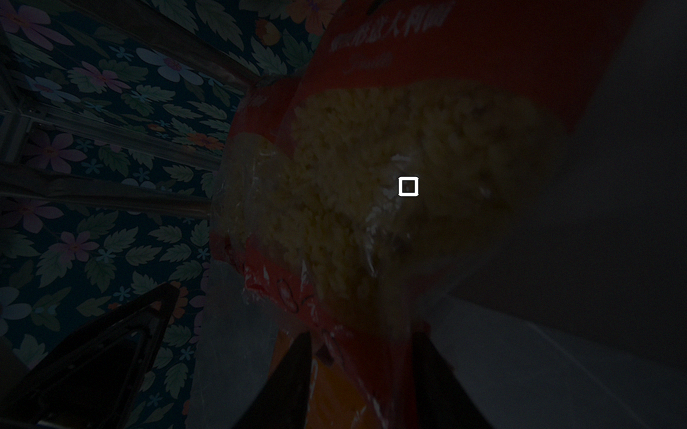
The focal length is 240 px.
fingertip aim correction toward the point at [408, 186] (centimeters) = right: 2.1, up: 5.3
